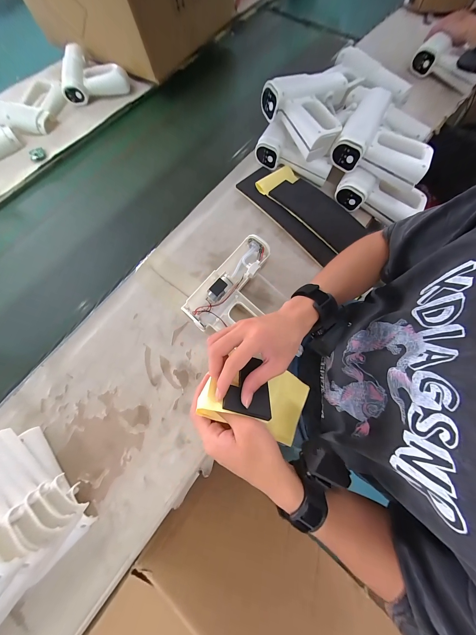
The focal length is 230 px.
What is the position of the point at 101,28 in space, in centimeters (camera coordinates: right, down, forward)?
(-35.3, -74.9, 55.0)

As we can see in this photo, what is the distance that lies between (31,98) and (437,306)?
1011mm

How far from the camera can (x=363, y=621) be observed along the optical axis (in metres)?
0.417

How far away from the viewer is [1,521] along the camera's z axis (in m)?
0.252

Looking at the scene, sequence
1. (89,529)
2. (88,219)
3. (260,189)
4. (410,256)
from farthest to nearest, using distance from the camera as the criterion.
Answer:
(88,219), (260,189), (89,529), (410,256)

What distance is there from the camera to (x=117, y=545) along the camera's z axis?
365 mm

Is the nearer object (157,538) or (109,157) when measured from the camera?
(157,538)

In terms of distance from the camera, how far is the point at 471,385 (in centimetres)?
19.1

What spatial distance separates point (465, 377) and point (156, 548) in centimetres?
47.7

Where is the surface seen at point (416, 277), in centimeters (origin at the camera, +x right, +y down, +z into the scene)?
(23.7, -5.6, 29.7)

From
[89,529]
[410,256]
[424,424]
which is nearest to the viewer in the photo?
[424,424]

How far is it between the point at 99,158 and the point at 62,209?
15.9 centimetres

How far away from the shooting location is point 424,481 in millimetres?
206

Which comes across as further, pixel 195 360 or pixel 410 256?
pixel 195 360

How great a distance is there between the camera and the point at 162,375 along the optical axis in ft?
1.393

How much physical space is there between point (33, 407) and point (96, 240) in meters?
0.398

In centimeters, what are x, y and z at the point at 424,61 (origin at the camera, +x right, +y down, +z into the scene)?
(52.2, -71.8, 59.7)

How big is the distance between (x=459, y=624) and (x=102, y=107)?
112.0 centimetres

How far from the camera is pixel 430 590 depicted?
0.748 ft

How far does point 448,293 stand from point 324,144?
0.405 meters

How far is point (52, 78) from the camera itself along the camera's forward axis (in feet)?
2.077

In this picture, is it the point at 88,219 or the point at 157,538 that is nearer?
the point at 157,538

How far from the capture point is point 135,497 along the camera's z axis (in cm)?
37.8
